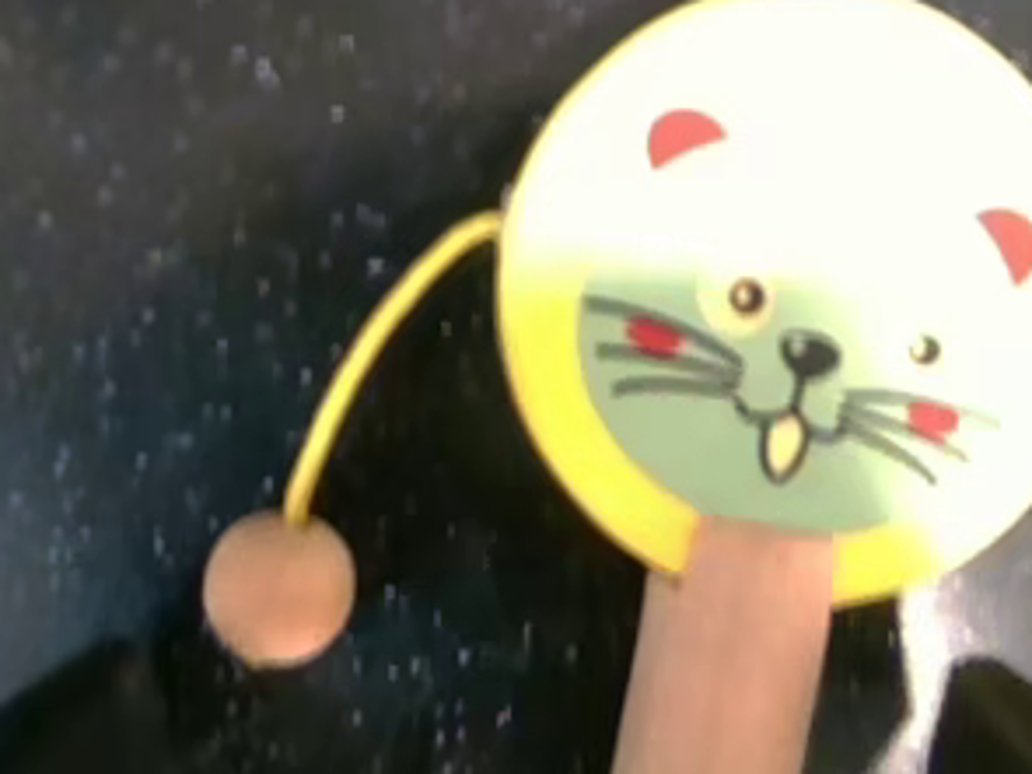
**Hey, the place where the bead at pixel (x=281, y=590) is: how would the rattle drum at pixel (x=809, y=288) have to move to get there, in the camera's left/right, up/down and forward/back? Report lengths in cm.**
4.0 left; 2.4 down; 0.7 forward

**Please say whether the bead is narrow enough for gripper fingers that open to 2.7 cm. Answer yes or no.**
Yes

